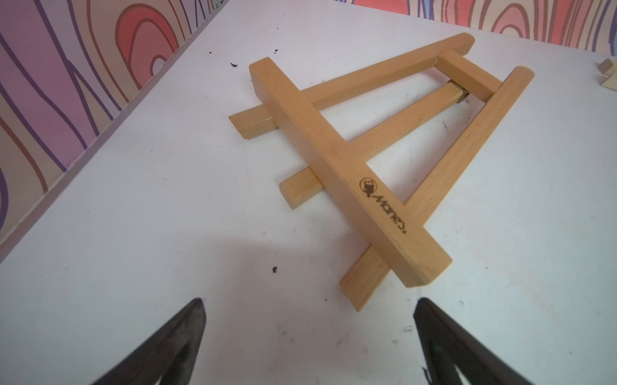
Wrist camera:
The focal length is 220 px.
From the fingertips, how far forward (along the gripper axis) is the wooden strip at 367,273 (cm)? Tell me briefly. -> 3.6 centimeters.
If I wanted my jaws lined up with the easel at 406,250, how far would I slide sideways (cm)? Tell me briefly. -> Looks like 5.2 centimeters right.
What's the distance from my viewpoint to the easel at 406,250 (cm)? Tell me briefly. -> About 11.6 centimeters.
teleop check: sideways distance from claw to the wooden strip at 367,273 (cm)? Tell me briefly. -> About 3.6 centimeters right.
